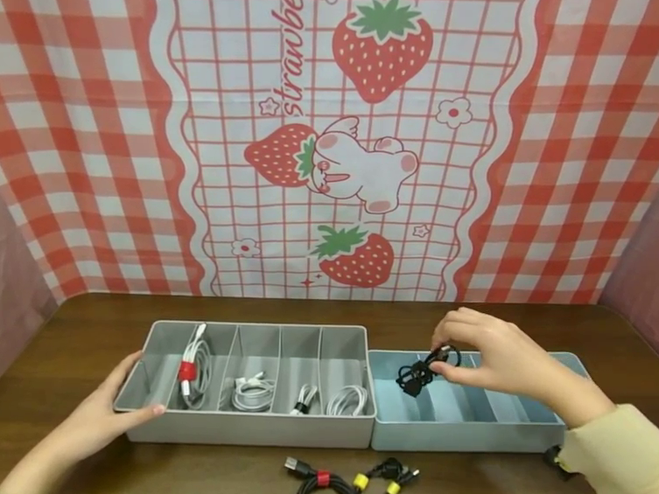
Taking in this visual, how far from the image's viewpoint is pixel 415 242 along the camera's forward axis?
715 millimetres

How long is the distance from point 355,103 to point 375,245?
0.27 m

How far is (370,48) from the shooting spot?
51.7cm

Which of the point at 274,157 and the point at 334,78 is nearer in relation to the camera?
the point at 334,78

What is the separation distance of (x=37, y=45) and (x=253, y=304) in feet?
1.77

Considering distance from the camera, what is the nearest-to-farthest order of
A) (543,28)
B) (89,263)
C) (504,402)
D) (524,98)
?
(543,28), (524,98), (504,402), (89,263)

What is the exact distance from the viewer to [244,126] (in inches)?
21.89

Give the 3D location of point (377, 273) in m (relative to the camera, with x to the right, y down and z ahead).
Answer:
(0.084, 0.052, 0.759)

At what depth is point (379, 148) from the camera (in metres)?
0.61

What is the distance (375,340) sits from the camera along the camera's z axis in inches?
28.74

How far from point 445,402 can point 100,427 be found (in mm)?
433

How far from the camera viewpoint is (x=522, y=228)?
0.69 m

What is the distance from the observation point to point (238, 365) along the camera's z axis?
0.64 meters

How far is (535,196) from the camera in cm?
65.6

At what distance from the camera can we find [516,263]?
746 mm

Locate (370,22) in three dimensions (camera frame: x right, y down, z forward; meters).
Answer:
(0.049, -0.299, 0.497)

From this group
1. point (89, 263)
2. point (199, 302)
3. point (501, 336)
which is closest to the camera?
point (501, 336)

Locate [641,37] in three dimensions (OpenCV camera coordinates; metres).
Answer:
(0.387, -0.290, 0.532)

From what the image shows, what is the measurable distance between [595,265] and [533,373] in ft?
1.48

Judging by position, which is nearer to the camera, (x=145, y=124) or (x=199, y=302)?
(x=145, y=124)

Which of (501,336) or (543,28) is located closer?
(501,336)

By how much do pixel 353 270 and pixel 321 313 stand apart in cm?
10.6

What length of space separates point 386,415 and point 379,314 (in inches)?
8.46
